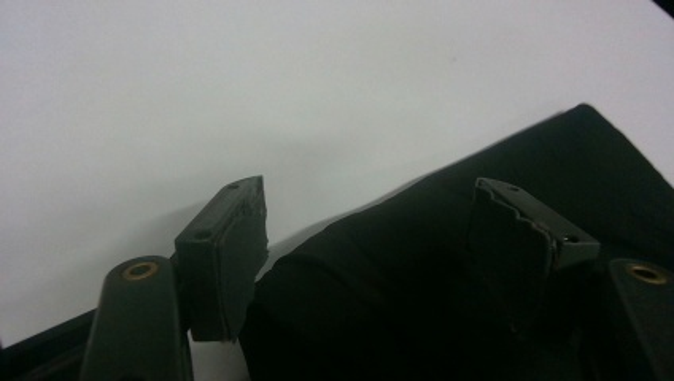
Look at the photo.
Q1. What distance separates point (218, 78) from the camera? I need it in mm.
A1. approximately 153 mm

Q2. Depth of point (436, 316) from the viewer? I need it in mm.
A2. approximately 115 mm

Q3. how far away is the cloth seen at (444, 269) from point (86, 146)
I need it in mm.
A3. approximately 137 mm

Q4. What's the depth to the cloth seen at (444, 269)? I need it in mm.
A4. approximately 126 mm

